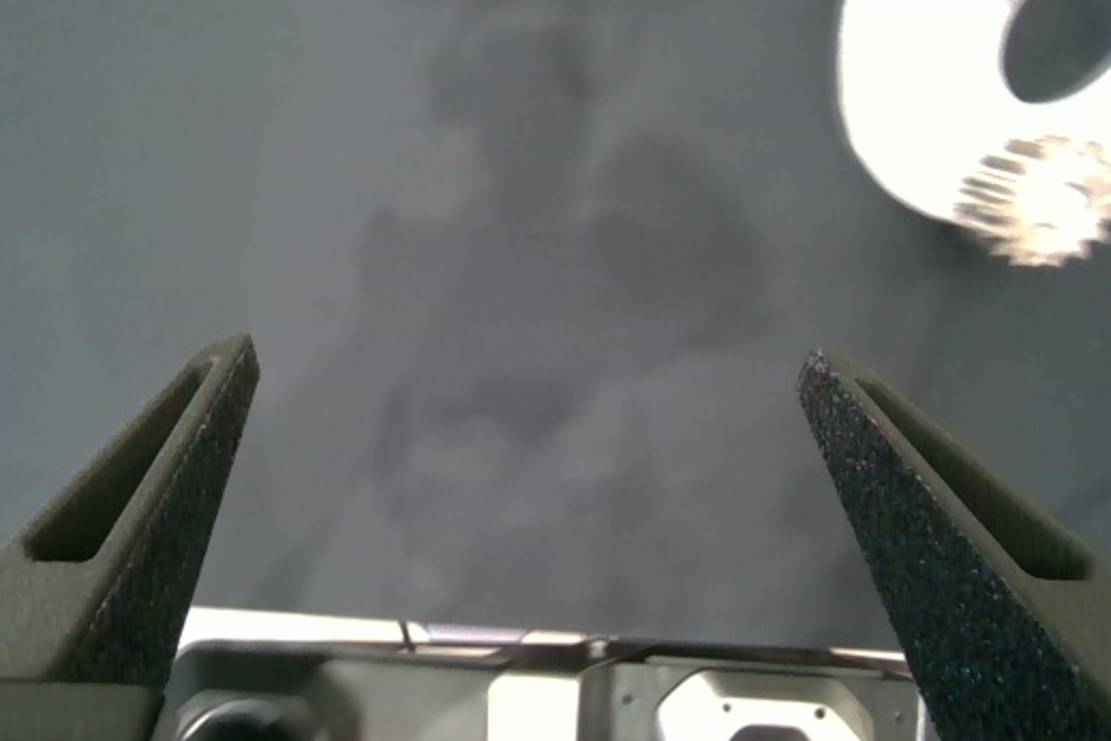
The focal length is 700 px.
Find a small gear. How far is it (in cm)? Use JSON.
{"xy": [1039, 204], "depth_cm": 25.7}
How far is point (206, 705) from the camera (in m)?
0.44
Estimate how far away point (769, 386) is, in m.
0.30
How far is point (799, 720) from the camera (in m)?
0.44
